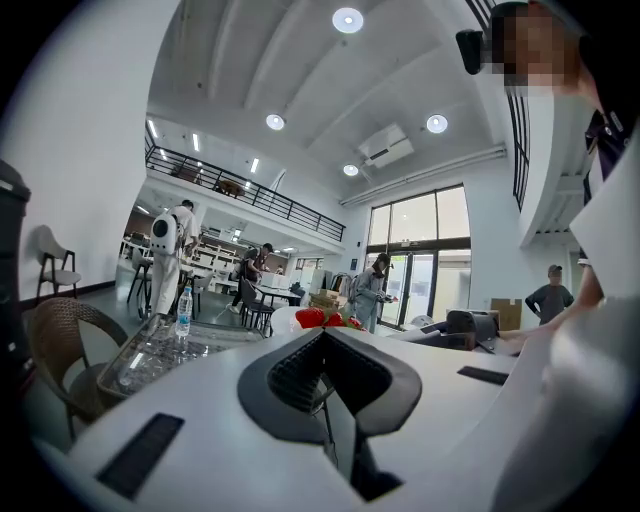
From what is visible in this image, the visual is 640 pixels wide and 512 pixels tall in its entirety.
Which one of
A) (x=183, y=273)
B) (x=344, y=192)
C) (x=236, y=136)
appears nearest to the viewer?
(x=183, y=273)

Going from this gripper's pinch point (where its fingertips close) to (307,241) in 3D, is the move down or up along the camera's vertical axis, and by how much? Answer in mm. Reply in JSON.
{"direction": "up", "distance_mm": 468}

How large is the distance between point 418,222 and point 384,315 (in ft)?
8.88

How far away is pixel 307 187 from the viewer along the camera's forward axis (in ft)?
16.76

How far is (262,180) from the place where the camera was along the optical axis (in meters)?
5.67

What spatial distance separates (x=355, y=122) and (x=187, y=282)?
4931mm

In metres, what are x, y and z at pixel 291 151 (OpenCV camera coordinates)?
(-0.899, -3.379, 4.340)

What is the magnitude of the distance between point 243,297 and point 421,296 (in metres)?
3.76

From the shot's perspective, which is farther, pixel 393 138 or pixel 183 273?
pixel 393 138

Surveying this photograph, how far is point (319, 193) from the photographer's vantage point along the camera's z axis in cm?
532.4

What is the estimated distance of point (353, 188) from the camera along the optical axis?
5456 millimetres

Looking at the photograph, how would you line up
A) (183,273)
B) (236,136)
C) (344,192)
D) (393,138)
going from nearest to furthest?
(183,273) < (393,138) < (236,136) < (344,192)

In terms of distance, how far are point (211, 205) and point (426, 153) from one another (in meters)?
5.84

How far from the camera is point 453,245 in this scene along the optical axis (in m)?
2.77

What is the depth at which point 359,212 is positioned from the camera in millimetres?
5241

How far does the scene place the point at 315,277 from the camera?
18.333ft

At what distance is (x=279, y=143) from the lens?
4.08 meters

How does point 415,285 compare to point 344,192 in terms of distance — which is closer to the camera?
point 415,285

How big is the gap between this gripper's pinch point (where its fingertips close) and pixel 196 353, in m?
0.65

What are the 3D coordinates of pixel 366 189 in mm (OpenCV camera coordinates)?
(1641, -2267, 4876)

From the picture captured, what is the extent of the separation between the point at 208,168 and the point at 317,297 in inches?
196.70

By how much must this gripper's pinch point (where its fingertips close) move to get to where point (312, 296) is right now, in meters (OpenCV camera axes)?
(-0.196, 1.140, 4.119)

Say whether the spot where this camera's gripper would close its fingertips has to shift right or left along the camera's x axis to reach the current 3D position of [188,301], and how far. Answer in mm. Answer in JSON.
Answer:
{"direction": "left", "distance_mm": 534}

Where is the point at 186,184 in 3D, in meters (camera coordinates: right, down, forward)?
(-3.182, -1.693, 2.745)

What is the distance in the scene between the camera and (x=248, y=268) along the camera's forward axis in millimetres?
2636

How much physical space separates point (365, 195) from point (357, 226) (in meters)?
1.10

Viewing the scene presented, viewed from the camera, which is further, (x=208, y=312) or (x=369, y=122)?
(x=369, y=122)
